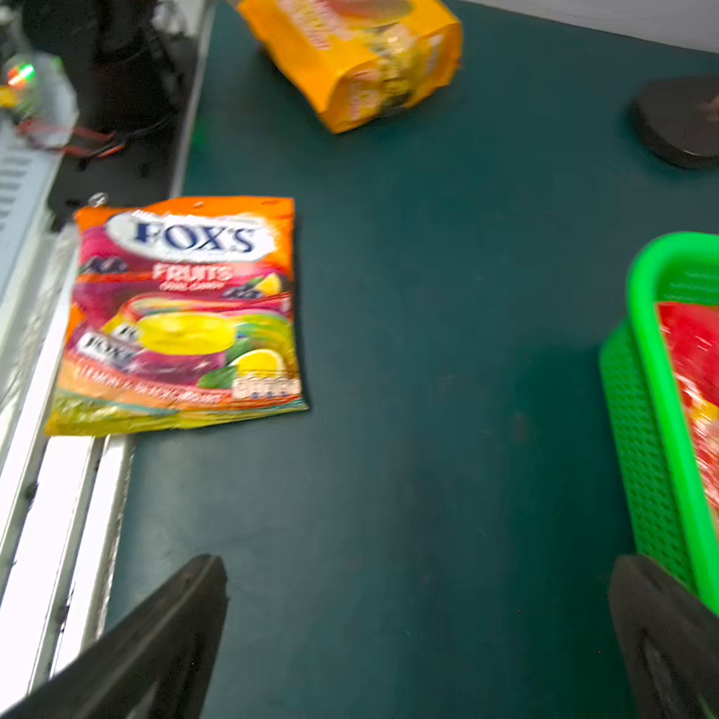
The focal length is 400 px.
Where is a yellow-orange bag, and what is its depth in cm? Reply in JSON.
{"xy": [366, 56], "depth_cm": 36.7}
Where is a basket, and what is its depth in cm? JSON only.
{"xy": [697, 268], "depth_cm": 30.3}
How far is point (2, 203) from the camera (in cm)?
30.0
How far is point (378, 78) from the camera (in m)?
0.38
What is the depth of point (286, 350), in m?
0.30
